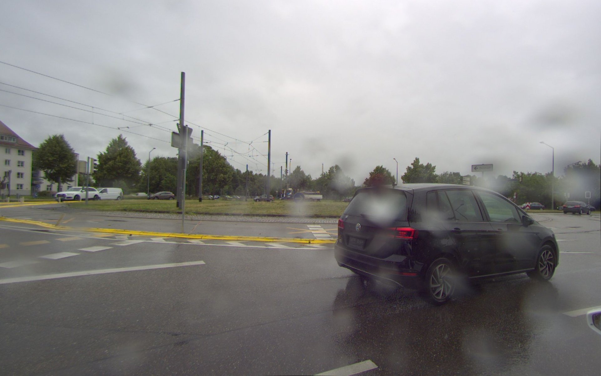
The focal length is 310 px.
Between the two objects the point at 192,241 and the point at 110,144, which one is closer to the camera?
the point at 192,241

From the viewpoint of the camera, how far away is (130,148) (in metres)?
60.8

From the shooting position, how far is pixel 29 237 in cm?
758

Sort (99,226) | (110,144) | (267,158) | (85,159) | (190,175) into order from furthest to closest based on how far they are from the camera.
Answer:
(190,175) → (110,144) → (267,158) → (85,159) → (99,226)

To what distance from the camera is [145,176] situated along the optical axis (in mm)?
71798

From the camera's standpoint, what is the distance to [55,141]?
57721 millimetres

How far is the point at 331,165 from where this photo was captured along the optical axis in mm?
77757

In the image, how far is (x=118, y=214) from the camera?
13.5 m

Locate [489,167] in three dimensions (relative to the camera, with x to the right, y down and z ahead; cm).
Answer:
(1217, -144, 2014)

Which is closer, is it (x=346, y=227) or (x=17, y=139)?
(x=346, y=227)

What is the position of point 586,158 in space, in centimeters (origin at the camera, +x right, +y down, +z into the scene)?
(6209, -679, 6752)

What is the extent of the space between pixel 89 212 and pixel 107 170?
49.9 metres

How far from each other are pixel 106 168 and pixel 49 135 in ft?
45.6

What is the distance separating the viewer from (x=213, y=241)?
27.2 ft

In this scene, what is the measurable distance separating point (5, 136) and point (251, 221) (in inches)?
3652

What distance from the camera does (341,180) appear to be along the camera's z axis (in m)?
75.4

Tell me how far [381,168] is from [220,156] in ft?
126

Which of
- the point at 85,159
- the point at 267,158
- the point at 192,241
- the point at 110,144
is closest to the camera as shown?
the point at 192,241

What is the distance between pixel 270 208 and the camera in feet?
53.3

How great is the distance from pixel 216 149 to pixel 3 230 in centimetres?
6620

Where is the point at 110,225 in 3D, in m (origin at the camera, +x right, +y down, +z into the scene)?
(-6.23, 1.11, 10.01)

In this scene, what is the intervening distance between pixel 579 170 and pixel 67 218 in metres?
88.9

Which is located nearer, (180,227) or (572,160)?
(180,227)
